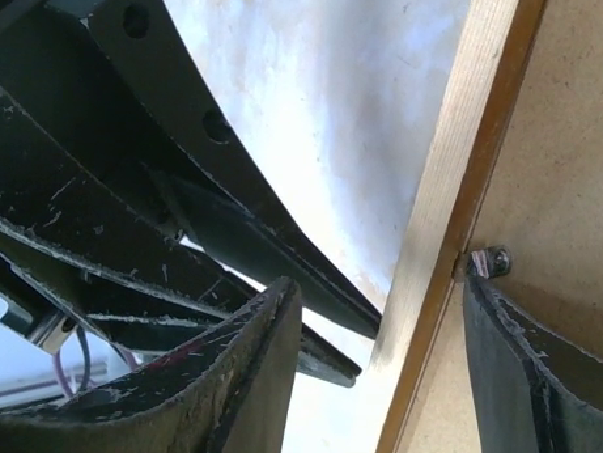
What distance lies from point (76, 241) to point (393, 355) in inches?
3.63

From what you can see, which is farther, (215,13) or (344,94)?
(215,13)

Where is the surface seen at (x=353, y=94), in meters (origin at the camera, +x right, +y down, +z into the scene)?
(0.020, -0.050, 0.212)

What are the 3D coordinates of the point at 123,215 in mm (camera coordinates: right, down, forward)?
(-41, -3, 142)

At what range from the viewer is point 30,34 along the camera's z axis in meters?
0.13

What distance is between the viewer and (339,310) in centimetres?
17.5

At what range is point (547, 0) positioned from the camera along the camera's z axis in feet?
0.39

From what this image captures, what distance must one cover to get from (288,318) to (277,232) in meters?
0.04

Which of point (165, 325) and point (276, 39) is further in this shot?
point (276, 39)

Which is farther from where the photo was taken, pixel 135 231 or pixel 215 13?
pixel 215 13

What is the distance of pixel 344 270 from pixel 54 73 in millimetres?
129

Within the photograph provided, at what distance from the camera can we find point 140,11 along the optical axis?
5.34 inches

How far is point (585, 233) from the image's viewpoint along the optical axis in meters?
0.12

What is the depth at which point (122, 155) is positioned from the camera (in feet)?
0.54

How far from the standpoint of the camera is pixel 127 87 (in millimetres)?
138

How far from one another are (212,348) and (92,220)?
0.06m

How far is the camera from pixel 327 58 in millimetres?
227

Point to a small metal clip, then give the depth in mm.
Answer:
(491, 262), 139 mm
